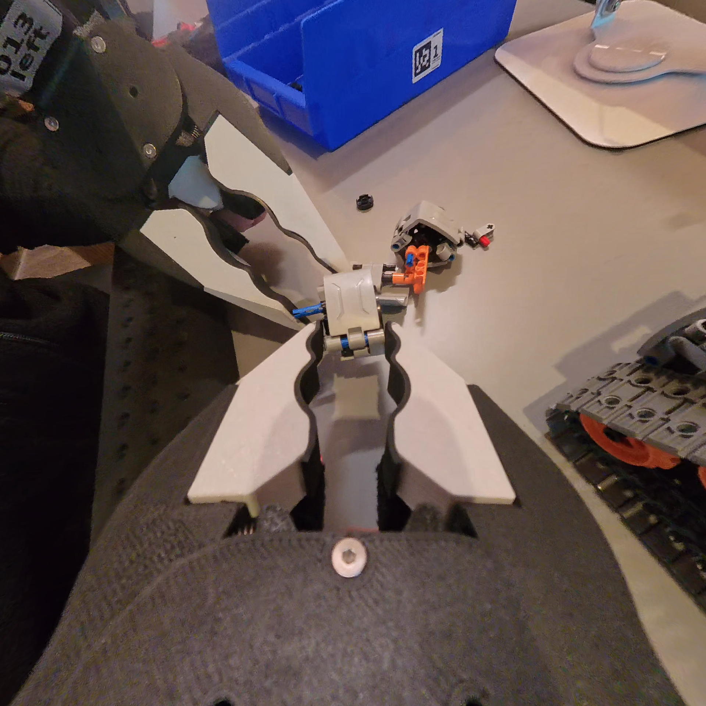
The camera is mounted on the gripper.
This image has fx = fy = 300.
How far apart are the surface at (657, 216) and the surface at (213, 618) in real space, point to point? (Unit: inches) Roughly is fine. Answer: 12 inches
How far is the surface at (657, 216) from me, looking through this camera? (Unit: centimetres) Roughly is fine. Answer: 21 centimetres
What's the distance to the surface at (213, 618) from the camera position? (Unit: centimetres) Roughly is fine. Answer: 4 centimetres
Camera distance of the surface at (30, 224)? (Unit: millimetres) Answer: 247 millimetres
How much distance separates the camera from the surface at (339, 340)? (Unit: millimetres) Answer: 141 millimetres
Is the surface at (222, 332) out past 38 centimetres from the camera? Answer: No
